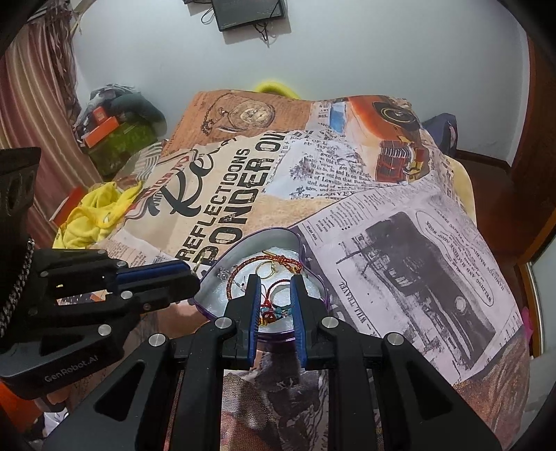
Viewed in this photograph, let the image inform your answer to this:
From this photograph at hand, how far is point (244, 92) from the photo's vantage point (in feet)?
1.990

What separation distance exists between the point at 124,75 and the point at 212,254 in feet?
6.322

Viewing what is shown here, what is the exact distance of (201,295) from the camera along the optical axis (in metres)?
0.153

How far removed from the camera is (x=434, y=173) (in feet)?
0.874

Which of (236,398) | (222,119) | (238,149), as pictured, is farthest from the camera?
(222,119)

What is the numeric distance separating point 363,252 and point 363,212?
0.052 m

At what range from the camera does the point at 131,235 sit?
23.8 centimetres

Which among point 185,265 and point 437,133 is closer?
point 185,265

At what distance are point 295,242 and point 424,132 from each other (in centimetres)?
55.4

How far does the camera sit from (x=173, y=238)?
0.831ft

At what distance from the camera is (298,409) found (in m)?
0.103

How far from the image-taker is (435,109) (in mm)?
949

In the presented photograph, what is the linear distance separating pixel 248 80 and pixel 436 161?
1269 mm

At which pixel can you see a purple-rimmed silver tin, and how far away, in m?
(287, 243), 0.182 m

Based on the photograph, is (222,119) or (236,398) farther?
(222,119)

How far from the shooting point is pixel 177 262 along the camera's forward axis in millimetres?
135

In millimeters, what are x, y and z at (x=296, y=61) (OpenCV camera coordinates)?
(156, -1015, 999)

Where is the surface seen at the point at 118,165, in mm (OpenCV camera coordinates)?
(-1137, -480, 1253)
